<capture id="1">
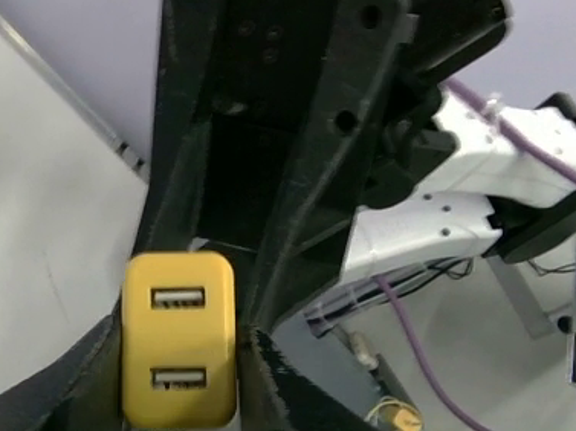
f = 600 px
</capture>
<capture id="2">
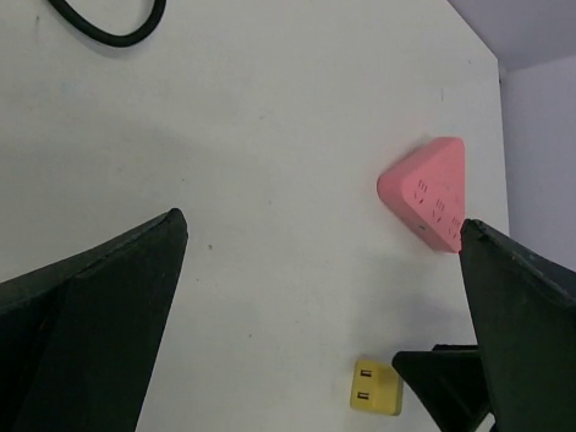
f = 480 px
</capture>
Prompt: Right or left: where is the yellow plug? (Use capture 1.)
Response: left

